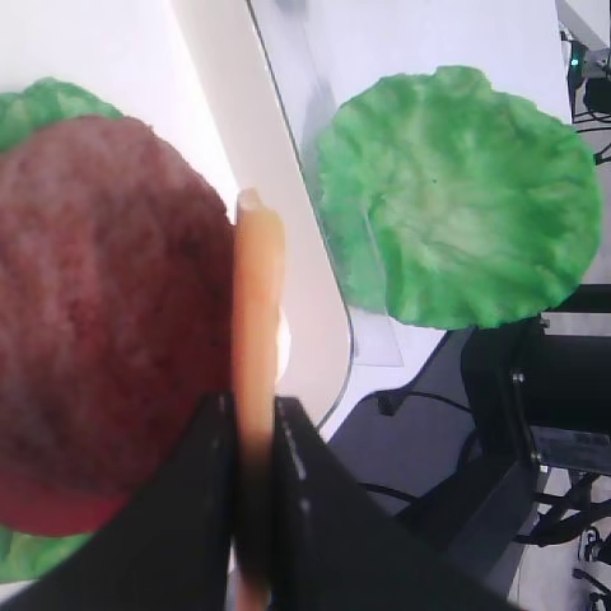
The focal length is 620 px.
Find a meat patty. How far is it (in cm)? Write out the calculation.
Position in the image: (82, 280)
Edge pixels: (75, 488), (84, 118)
Size in pixels = √((84 − 75)² + (488 − 118)²) = 370 px
Physical size ≈ 7.8 cm
Distance from the camera = focal length × physical size / size in pixels = 620 × 7.8 / 370 = 13.1 cm
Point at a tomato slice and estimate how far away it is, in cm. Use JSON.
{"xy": [28, 505], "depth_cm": 13.2}
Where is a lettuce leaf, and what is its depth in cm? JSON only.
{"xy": [461, 200], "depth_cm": 25.2}
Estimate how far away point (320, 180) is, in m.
0.26
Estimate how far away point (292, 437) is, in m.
0.10
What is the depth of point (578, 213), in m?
0.23
